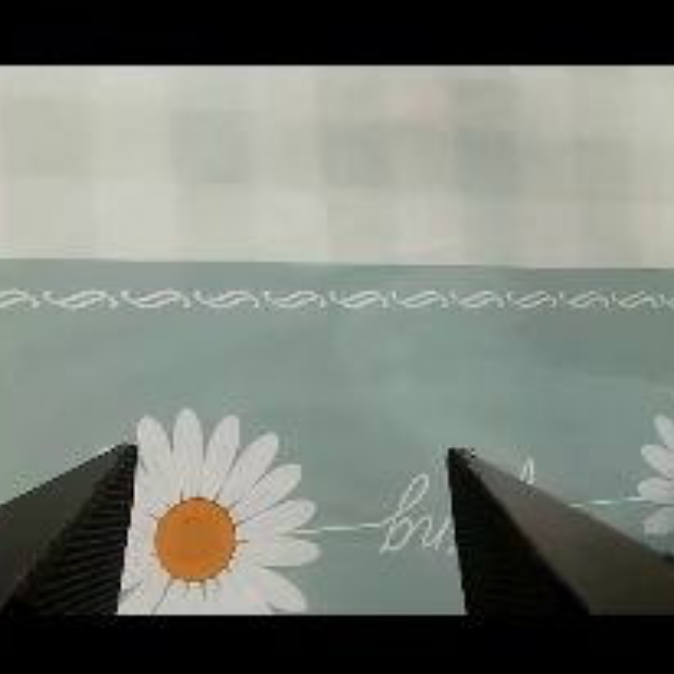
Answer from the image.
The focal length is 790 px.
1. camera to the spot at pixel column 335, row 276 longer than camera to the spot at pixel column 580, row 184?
nope
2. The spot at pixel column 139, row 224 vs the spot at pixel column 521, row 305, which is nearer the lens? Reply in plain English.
The spot at pixel column 139, row 224 is in front.
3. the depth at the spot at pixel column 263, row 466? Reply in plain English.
It's about 14.8 inches away.
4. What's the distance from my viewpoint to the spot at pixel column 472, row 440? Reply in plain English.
16.4 inches or so.
